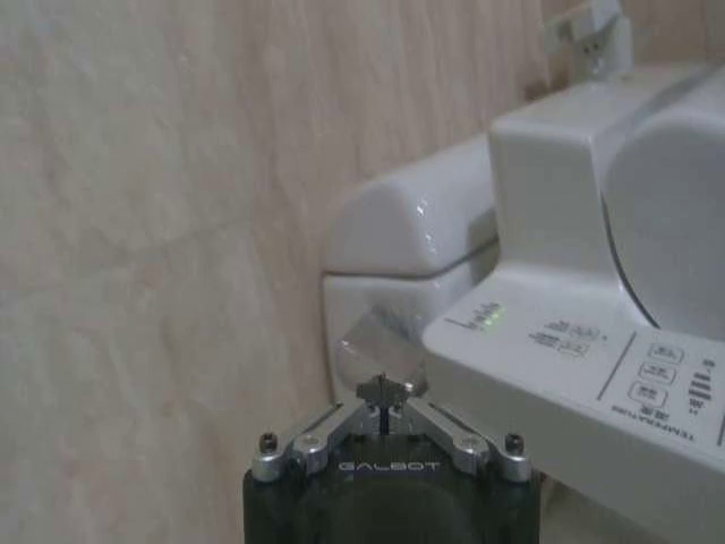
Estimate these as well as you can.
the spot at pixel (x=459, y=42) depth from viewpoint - 22 in
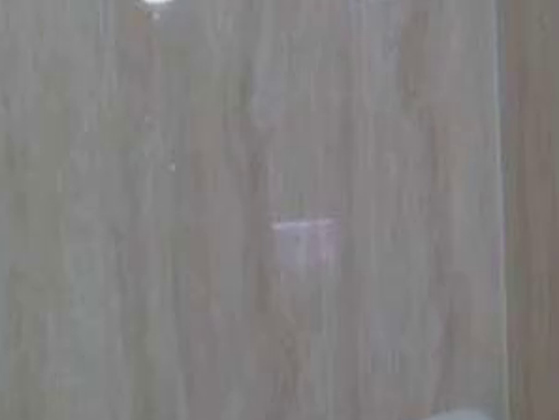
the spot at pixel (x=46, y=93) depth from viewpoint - 28 in
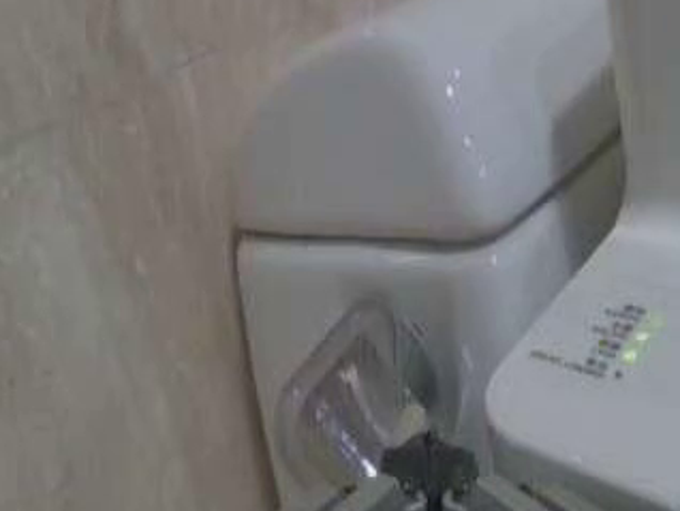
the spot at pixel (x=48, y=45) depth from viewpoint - 11 in
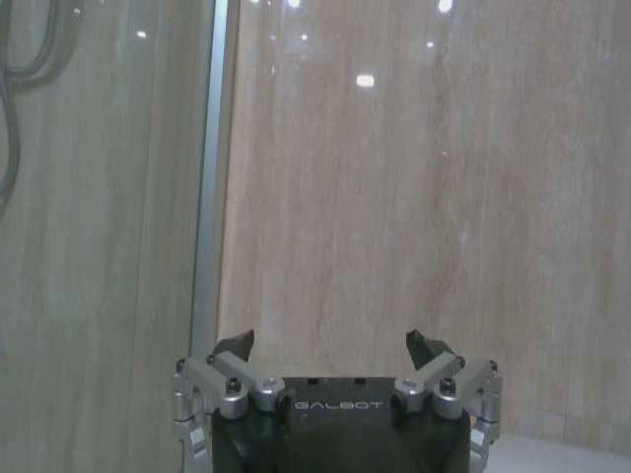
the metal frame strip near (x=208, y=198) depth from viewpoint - 21 in
